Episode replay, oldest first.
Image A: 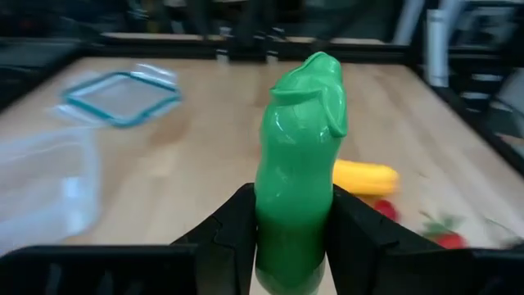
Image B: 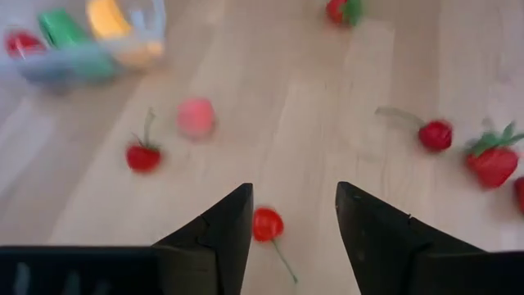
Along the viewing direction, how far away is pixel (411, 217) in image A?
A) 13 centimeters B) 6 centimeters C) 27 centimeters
C
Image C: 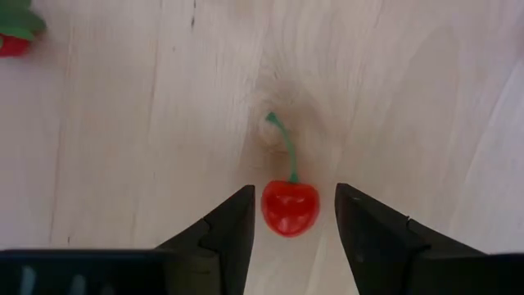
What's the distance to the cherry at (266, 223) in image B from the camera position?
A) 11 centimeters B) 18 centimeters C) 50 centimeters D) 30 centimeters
B
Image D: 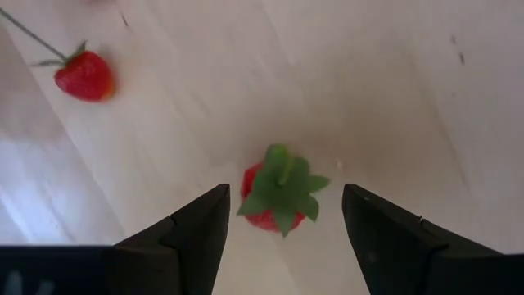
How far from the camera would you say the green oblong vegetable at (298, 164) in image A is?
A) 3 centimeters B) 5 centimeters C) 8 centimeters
C
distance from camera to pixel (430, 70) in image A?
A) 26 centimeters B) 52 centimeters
B
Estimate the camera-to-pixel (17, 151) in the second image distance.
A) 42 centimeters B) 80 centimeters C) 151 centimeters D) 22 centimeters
D
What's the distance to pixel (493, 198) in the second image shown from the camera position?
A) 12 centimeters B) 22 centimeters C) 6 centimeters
B
